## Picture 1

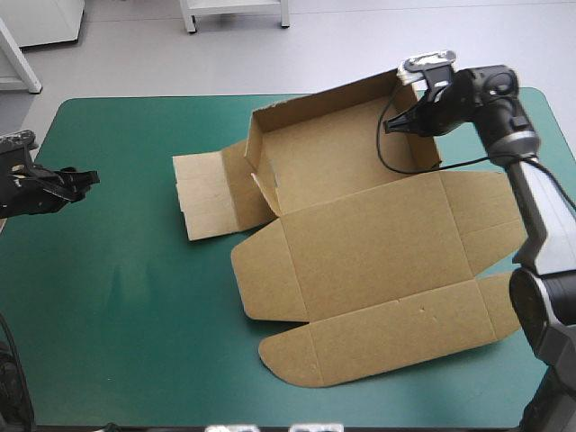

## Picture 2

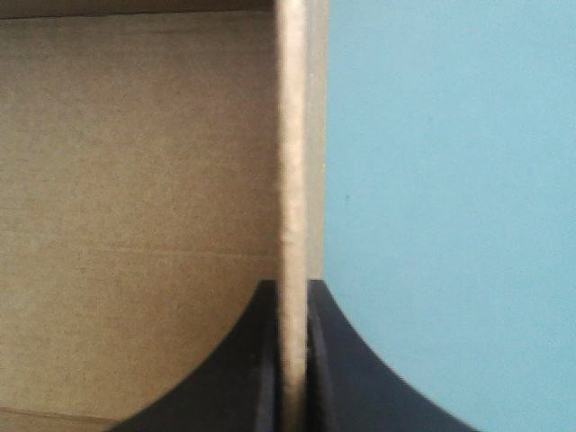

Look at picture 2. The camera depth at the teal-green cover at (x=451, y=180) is 324 mm.
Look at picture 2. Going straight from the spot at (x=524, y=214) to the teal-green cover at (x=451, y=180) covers 57 mm.
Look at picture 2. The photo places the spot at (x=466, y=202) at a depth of 322 mm.
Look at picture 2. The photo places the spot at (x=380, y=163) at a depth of 324 mm.
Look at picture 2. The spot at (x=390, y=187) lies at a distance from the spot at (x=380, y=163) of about 19 mm.
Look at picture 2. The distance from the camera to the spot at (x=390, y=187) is 321 mm.
